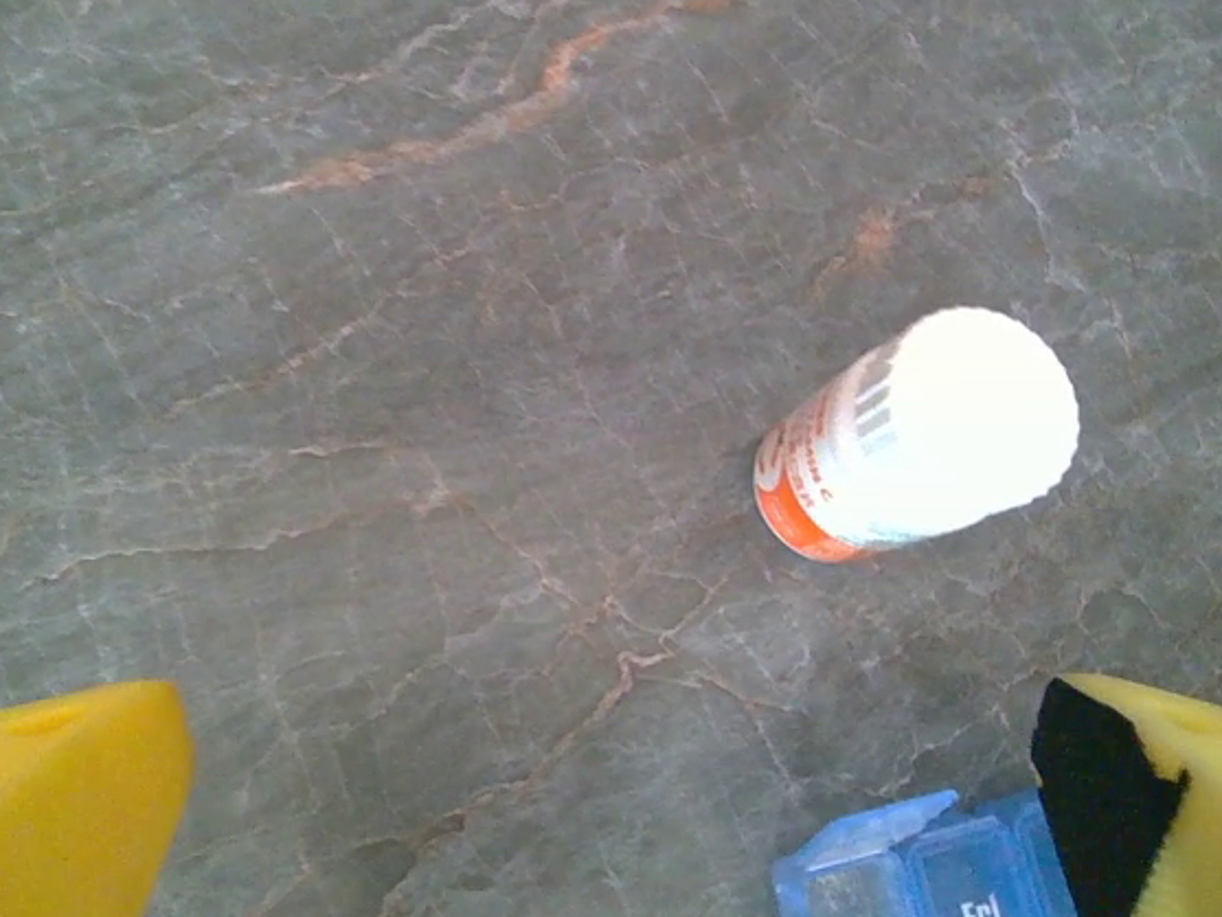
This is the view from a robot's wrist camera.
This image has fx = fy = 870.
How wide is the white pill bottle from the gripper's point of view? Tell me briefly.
Probably around 42 millimeters.
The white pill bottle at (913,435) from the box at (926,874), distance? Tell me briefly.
110 millimeters
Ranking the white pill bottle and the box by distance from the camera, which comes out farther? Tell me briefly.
Farther: the box
